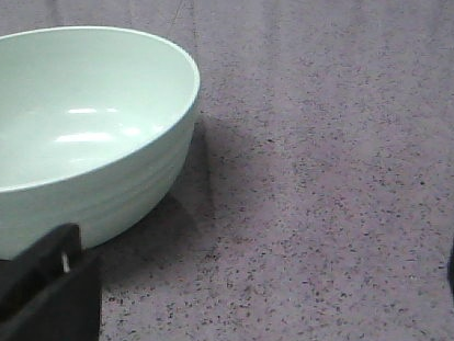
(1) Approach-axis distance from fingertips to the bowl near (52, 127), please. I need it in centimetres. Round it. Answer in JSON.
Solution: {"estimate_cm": 30}
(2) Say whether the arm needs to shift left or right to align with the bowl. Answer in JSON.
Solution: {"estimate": "left"}
